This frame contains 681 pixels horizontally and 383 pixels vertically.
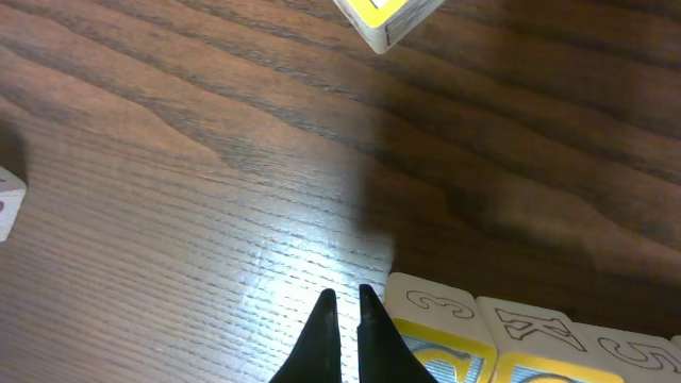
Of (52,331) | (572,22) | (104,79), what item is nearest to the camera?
(572,22)

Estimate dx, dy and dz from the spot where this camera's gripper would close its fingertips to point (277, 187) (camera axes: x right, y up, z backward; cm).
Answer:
(-2.1, 3.6, -2.8)

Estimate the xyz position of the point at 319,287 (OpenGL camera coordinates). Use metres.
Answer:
(-0.006, -0.036, -0.126)

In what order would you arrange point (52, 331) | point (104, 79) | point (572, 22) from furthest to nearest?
point (52, 331) > point (104, 79) > point (572, 22)

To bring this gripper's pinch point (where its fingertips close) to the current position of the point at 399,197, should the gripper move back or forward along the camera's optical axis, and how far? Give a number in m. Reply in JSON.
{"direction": "forward", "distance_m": 0.021}

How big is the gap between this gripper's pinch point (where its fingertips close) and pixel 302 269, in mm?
34

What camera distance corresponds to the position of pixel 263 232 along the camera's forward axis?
0.415 ft

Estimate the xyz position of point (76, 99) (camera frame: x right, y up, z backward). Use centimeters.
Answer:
(-10.0, 3.5, -13.1)

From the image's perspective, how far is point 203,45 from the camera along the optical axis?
119 mm

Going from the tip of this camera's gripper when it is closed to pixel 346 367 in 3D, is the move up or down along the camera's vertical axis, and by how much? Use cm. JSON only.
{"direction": "down", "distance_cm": 3.2}

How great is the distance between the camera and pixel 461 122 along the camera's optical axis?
109mm

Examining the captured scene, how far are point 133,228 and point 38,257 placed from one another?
1.97 inches

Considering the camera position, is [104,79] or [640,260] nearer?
[640,260]

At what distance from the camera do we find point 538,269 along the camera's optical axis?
0.112m

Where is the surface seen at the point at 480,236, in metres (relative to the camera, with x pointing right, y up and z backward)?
(0.047, -0.015, -0.114)

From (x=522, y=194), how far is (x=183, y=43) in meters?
0.125

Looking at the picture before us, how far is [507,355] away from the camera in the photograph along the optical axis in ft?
0.291

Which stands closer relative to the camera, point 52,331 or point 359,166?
point 359,166

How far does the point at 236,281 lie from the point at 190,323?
0.029 meters

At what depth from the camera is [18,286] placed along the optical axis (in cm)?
15.1

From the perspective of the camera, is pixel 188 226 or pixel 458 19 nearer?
pixel 458 19

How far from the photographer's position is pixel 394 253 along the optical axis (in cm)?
11.9

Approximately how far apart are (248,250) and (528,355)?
0.094 metres

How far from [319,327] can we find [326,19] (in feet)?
0.302

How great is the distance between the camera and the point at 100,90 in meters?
0.129

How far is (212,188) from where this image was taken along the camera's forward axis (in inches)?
5.01

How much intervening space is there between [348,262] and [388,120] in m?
0.051
